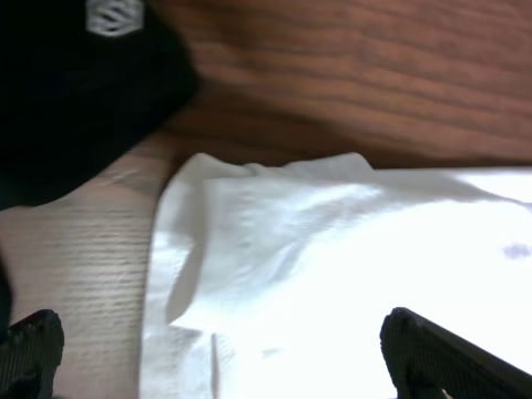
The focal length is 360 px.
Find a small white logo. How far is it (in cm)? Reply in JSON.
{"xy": [115, 16], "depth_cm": 12.9}
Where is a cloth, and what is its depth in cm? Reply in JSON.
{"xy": [305, 243], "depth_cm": 16.5}
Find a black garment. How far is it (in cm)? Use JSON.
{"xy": [14, 99], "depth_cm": 13.2}
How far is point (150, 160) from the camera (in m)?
0.16
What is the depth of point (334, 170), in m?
0.17
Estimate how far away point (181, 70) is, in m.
0.14
